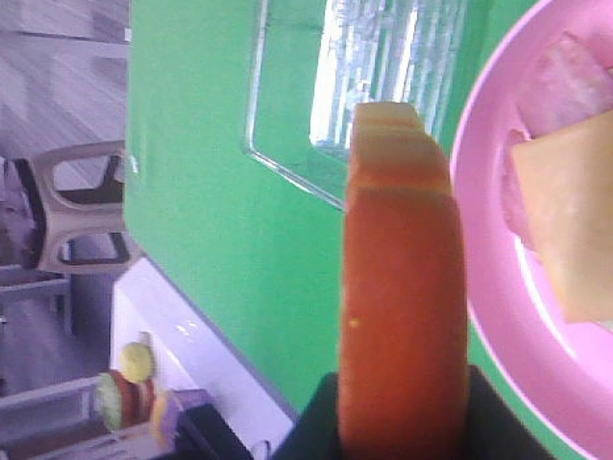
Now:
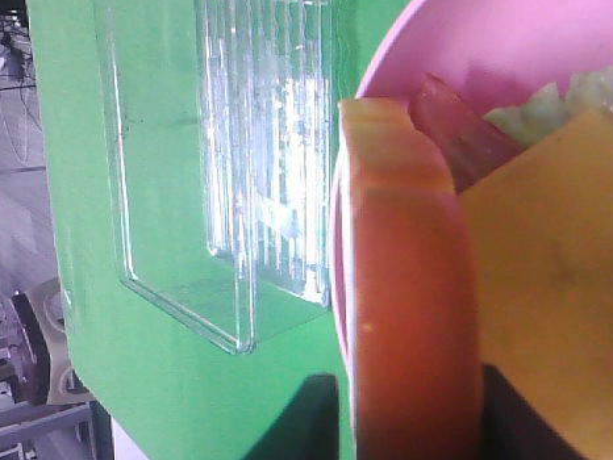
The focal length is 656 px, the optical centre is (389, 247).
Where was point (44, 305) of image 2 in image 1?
[44, 174]
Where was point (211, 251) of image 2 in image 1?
[312, 142]
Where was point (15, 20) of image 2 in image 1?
out of view
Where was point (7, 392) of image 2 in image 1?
out of view
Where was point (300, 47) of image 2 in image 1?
out of view
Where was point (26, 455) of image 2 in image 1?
out of view
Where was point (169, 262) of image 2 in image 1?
[280, 146]
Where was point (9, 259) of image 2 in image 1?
out of view
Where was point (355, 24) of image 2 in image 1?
out of view
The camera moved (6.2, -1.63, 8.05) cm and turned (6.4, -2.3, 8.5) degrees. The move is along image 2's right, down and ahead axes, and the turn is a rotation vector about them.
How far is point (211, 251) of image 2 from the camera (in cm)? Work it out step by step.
Same point in image 1: (312, 142)
Lens distortion: small
Corrected for the turn = (312, 142) rotated by (-6.4, 2.3, -8.5) degrees = (330, 227)
Parallax in x = 330 - 211 = 119 px
Pixels from centre = 330 - 389 = -59 px
Depth = (focal length × move right - pixels from centre × move ahead) / parallax = (656 × 6.2 - (-59) × 8.05) / 119 = (4067.2 - (-474.95)) / 119 = 4542.15 / 119 = 38.2 cm
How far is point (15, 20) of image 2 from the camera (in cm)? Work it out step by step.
Same point in image 1: out of view, so can't triangulate
Depth ≈ 312.6 cm
